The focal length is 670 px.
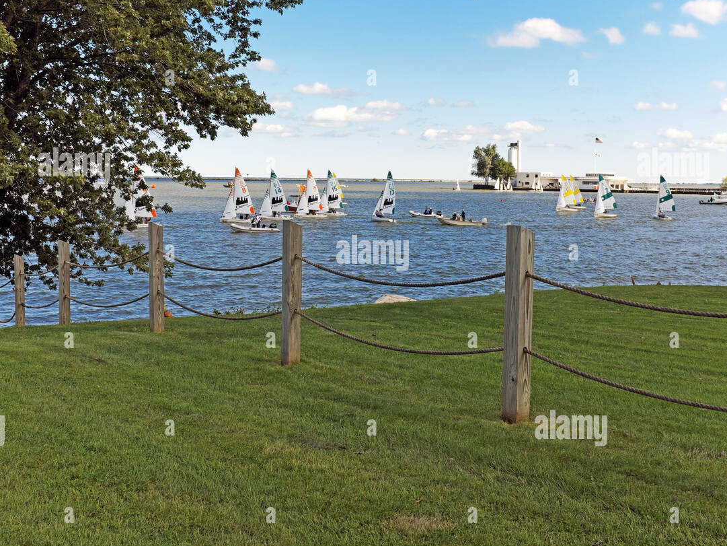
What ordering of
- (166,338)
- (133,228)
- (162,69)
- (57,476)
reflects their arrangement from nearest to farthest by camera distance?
(57,476) → (166,338) → (162,69) → (133,228)

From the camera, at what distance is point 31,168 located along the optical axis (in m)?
12.5

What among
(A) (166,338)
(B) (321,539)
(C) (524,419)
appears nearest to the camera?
(B) (321,539)

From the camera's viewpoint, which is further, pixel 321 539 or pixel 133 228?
pixel 133 228

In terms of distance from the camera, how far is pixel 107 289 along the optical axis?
3527 centimetres

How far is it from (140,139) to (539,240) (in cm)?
5894

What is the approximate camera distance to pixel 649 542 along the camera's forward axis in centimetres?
408

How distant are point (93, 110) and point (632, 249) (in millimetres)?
53049

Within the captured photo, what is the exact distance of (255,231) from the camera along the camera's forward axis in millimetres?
69683

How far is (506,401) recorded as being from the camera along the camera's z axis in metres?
6.45

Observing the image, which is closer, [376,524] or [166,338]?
[376,524]

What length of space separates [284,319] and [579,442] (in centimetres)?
432

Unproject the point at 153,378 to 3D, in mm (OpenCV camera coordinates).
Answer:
(-2542, 1273, 8124)

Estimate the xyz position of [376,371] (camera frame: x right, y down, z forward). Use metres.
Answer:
(0.16, 1.25, 8.49)

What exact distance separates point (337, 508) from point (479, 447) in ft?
5.41

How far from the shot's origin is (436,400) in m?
7.19

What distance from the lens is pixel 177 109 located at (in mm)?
14811

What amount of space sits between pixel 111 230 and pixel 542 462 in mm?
13752

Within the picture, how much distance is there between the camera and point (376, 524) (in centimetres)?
429

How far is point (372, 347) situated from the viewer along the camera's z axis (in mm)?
10106

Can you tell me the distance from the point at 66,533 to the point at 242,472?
4.40 feet

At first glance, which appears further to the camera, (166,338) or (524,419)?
(166,338)

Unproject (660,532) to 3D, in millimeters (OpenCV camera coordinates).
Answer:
(1883, 1640, 4184)
